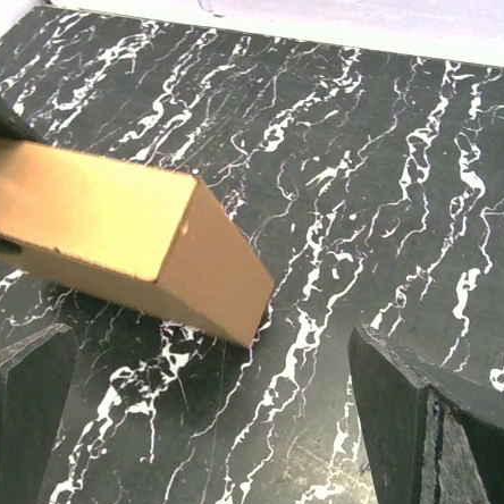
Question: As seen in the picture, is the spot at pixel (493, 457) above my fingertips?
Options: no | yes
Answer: no

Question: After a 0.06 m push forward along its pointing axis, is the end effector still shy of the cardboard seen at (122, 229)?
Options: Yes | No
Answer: Yes

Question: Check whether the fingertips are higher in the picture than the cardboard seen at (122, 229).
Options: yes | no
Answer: no

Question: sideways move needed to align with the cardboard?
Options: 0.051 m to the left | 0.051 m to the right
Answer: 0.051 m to the left

